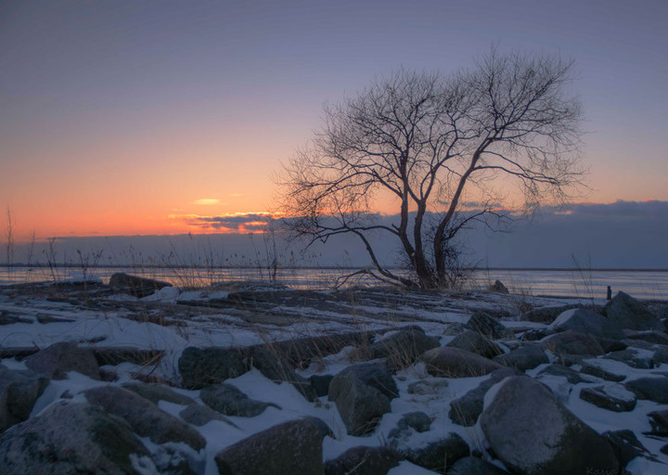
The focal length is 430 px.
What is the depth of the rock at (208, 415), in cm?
203.3
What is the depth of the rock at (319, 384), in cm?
277.5
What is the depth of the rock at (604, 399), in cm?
248.0
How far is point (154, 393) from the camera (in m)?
2.168
